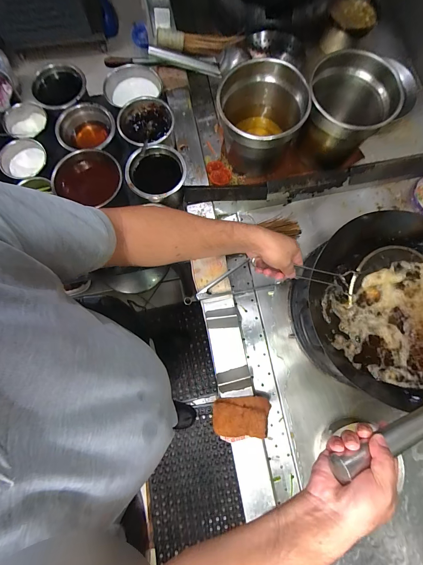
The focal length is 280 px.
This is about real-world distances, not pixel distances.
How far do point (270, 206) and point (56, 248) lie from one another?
0.698 meters

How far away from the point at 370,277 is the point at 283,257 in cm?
33.0

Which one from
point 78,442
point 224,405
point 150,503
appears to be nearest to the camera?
point 78,442

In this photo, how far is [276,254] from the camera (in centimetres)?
48.7

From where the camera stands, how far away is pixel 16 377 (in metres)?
0.206

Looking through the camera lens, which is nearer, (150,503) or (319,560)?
(319,560)

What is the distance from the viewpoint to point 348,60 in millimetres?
735

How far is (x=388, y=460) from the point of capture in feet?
1.073

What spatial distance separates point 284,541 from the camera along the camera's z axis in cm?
30.8

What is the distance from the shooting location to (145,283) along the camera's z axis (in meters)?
1.107

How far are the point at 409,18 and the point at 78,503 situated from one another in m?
1.679

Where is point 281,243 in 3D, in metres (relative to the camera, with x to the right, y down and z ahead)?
(0.123, -0.068, 0.486)

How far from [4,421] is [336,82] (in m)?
1.005

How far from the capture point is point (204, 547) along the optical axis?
32.8 centimetres

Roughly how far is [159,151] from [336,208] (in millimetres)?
561

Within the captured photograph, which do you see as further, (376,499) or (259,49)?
(259,49)

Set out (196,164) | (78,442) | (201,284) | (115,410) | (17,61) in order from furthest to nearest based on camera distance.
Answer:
1. (17,61)
2. (196,164)
3. (201,284)
4. (115,410)
5. (78,442)

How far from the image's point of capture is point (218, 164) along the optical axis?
0.878 m

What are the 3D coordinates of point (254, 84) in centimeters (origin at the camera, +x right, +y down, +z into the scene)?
(11.8, -54.8, 76.9)

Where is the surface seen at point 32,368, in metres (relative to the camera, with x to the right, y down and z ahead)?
(-0.140, 0.067, 0.217)

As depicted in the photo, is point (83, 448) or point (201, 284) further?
point (201, 284)

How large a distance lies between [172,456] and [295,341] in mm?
1014

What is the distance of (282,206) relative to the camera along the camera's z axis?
868 millimetres
